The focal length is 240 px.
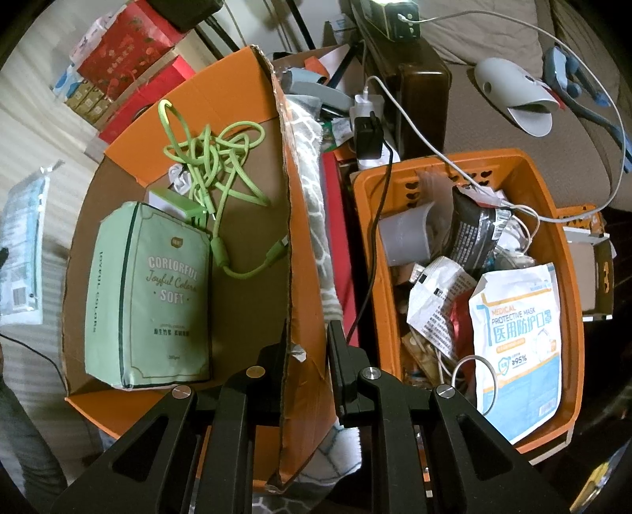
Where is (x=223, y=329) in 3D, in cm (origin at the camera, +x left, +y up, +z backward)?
(6.8, -5.1, -17.7)

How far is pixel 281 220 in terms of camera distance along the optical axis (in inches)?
7.40

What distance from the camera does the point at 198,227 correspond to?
0.202m

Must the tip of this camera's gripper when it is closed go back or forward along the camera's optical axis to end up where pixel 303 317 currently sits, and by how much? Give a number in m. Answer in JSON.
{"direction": "back", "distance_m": 0.047}

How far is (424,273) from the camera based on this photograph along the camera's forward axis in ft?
0.688

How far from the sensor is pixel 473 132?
0.331m

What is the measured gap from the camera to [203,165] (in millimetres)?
213

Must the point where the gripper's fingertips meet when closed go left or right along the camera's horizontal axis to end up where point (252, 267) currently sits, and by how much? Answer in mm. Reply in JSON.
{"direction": "left", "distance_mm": 46}

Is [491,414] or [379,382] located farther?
[491,414]

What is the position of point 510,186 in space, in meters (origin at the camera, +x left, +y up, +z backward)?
(-0.263, 0.101, -0.226)

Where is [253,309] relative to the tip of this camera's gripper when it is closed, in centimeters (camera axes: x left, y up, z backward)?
(4.2, 0.3, -4.4)

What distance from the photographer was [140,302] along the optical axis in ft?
0.391

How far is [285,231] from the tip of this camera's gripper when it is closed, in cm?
8.4

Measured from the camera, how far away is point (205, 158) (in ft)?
0.668

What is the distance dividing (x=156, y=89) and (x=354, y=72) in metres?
0.487

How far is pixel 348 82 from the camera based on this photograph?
449mm

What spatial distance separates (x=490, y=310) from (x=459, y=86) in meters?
0.523

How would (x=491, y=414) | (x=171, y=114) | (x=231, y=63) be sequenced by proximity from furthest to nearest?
(x=171, y=114) → (x=231, y=63) → (x=491, y=414)

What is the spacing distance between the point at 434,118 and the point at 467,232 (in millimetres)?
207

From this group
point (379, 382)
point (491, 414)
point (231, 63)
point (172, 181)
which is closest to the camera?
point (379, 382)

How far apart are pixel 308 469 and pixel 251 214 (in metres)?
0.206

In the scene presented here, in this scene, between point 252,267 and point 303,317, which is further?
point 252,267

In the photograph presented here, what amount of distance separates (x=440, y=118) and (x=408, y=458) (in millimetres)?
384

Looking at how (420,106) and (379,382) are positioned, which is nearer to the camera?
(379,382)

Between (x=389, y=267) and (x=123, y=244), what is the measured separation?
0.777ft

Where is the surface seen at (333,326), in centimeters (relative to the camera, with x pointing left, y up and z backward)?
(-1.1, -2.8, -10.7)

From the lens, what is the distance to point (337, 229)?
0.950ft
